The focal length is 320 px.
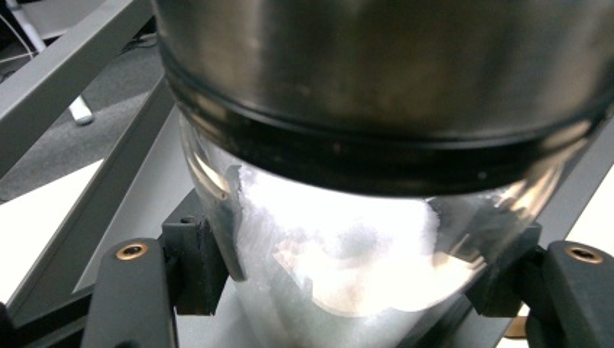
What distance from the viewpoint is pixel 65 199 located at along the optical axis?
0.28 meters

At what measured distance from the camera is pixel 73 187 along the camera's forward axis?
285 millimetres

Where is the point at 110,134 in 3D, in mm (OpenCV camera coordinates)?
(-771, -158, 1226)

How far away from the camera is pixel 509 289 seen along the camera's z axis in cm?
7.5

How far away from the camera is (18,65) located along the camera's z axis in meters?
1.37

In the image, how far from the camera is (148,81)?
4.958 feet

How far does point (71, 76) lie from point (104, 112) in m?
1.44

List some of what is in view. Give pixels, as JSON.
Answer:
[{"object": "glass jar", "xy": [348, 239]}]

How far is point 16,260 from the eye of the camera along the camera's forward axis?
0.780ft

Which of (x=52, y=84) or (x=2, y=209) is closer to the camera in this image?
(x=52, y=84)

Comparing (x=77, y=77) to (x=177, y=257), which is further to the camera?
(x=77, y=77)

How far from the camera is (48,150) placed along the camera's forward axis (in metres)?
1.16

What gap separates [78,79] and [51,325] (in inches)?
4.19

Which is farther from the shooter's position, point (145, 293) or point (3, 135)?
point (3, 135)

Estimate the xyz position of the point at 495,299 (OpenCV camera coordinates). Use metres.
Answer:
(0.046, 0.030, 0.075)

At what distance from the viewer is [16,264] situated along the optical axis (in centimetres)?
23.5

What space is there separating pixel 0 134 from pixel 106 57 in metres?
0.06

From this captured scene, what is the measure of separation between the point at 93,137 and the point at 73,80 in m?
1.32
